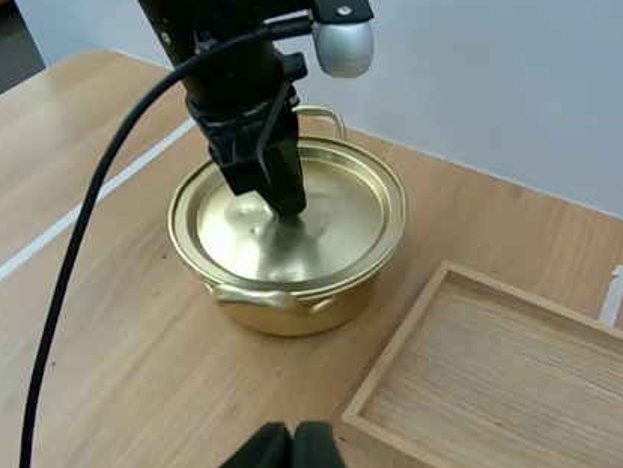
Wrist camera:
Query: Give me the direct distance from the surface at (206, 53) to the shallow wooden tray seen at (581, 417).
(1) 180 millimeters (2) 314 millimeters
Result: (2) 314 millimeters
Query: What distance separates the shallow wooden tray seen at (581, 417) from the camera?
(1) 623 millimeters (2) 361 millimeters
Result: (2) 361 millimeters
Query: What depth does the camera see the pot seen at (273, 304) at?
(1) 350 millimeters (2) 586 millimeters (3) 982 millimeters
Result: (1) 350 millimeters
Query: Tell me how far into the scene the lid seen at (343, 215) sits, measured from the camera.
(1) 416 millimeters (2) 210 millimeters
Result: (1) 416 millimeters
